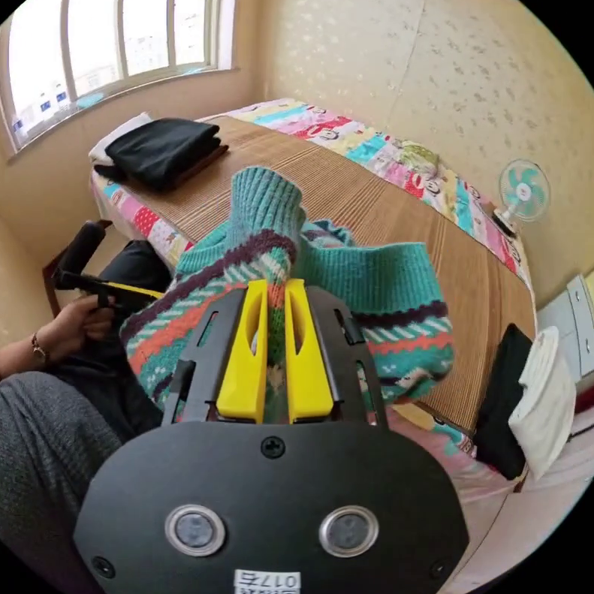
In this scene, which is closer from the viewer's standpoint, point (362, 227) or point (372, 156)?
point (362, 227)

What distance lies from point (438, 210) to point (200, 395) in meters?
1.259

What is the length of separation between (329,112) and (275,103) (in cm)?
48.4

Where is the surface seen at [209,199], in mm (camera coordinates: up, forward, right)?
(350, 660, -310)

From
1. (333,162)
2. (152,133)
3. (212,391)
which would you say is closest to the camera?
(212,391)

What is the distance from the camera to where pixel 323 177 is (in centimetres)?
84.1

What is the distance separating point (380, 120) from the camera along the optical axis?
1.321m

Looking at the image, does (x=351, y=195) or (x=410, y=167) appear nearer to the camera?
(x=351, y=195)

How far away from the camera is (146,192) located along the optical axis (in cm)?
62.9

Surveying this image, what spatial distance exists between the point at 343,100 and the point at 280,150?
3.798 ft

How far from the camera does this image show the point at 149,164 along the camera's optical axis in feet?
1.808

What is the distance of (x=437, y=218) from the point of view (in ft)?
2.891

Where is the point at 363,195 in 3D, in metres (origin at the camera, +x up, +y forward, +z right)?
(0.429, 0.828, 0.295)

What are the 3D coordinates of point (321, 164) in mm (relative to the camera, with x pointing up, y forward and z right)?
(632, 897, 135)

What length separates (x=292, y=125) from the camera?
1.133 meters

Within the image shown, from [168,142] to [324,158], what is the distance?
747 millimetres

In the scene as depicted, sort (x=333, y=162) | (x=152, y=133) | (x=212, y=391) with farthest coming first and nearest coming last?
(x=333, y=162), (x=152, y=133), (x=212, y=391)

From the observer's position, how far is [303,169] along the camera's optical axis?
2.786ft

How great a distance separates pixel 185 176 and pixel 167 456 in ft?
2.982

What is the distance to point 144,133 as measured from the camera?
58.2 cm

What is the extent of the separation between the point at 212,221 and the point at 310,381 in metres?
0.665

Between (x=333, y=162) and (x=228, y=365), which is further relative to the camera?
(x=333, y=162)

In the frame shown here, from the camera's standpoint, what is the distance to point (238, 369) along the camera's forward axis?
7.0cm
